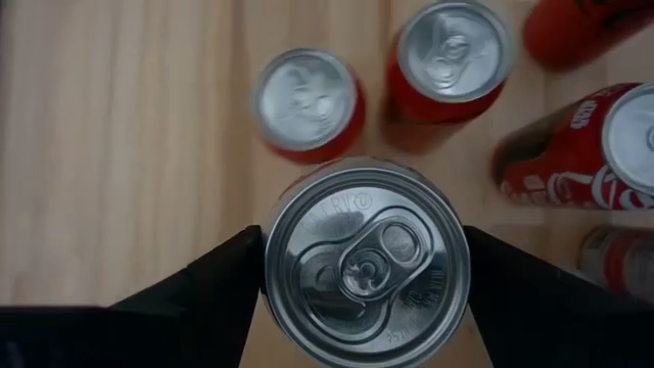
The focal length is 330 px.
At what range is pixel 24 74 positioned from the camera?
327mm

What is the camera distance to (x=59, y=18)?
326mm

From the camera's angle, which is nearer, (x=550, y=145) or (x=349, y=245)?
(x=349, y=245)

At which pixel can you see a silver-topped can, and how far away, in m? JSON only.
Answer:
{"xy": [365, 260], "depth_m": 0.088}

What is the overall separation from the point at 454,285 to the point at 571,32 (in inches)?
9.11

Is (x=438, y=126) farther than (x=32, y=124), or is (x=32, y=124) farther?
(x=32, y=124)

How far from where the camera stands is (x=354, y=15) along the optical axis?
0.959 feet

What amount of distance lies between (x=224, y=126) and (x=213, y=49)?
74 mm

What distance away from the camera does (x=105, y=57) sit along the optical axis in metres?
0.318

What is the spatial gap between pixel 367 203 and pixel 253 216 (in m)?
0.218

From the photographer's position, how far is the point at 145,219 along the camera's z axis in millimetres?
304

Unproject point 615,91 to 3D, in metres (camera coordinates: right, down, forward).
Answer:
(0.138, -0.046, 0.158)

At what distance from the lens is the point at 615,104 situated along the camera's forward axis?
151 millimetres

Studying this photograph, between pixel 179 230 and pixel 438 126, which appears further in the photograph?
pixel 179 230

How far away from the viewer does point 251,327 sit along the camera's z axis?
0.286 metres

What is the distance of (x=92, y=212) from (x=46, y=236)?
0.053 metres

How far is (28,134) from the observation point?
322 millimetres

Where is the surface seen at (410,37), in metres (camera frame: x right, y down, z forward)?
(0.040, -0.073, 0.161)
